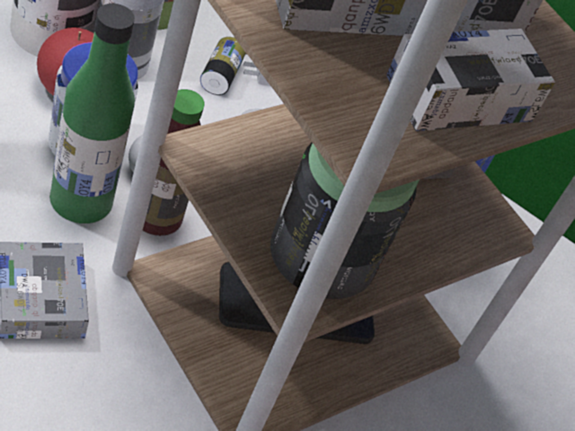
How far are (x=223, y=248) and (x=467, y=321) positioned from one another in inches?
13.39

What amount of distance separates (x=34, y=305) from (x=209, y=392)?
6.52 inches

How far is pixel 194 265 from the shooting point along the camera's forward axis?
1.076m

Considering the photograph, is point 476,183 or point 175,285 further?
point 175,285

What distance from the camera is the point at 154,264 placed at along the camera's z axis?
106.5 centimetres

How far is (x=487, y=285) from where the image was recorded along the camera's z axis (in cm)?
116.1

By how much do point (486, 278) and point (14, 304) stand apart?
1.541 feet

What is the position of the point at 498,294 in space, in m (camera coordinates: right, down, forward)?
(0.184, 0.070, 1.018)

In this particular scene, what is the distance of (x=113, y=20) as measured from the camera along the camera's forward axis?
926 mm

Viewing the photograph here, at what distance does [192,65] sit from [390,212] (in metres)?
0.511

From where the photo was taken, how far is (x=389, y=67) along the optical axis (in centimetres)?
79.3

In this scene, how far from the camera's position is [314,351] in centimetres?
104.8

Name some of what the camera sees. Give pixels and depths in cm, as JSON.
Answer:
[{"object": "battery", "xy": [222, 66], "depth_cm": 121.7}]

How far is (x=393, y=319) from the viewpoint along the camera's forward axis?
109.5 centimetres

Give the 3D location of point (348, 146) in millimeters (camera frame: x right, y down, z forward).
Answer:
(38, -43, 734)

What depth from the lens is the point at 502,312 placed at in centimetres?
102.3

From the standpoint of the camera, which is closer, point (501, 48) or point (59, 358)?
point (501, 48)

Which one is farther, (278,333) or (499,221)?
(499,221)
